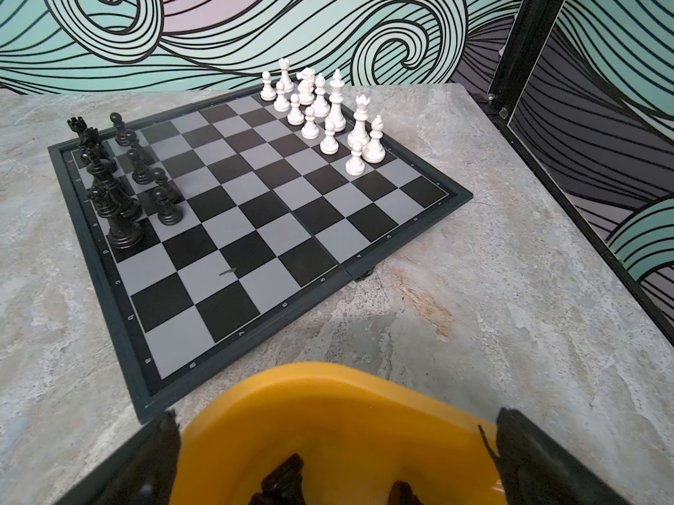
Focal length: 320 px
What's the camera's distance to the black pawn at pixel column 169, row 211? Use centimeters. 23.0
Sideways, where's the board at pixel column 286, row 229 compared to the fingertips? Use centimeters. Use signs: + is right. -3.3
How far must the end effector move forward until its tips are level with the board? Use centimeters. 15.2
